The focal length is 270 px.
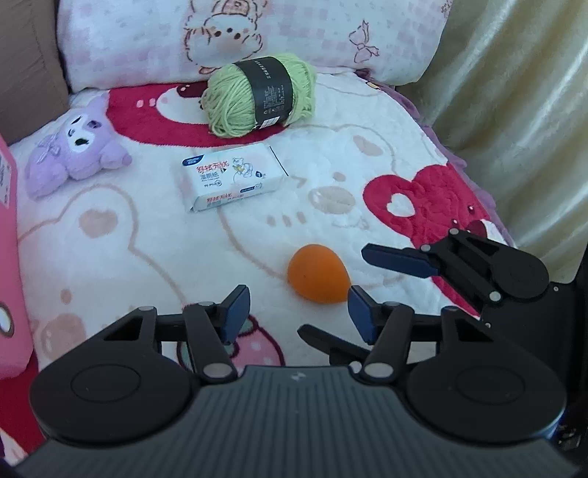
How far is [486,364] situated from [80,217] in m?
0.264

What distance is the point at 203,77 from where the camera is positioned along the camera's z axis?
28.2cm

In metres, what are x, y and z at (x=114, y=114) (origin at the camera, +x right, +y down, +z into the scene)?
(-0.195, -0.119, 0.229)

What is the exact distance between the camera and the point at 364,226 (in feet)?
0.823

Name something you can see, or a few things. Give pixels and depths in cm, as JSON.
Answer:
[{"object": "blanket", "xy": [146, 239], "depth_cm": 18.9}, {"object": "orange egg-shaped sponge", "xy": [317, 274], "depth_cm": 18.9}, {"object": "purple plush", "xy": [75, 146], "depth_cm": 16.8}, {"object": "white tissue pack", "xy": [231, 176], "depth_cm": 21.5}]

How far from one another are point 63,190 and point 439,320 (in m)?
0.285

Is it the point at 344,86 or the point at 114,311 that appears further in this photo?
the point at 344,86

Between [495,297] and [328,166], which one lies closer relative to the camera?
[495,297]

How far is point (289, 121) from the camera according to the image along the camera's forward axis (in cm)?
26.9

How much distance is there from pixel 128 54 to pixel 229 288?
266mm

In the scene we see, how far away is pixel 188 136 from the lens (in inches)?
9.60

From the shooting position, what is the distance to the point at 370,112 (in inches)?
13.47

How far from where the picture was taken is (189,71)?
26.9cm

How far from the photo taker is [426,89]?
598 millimetres

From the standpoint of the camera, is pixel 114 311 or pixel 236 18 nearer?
pixel 114 311

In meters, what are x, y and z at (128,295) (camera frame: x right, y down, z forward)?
(-0.121, 0.051, 0.167)

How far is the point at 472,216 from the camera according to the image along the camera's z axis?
299 millimetres

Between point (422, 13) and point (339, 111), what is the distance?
27.9cm
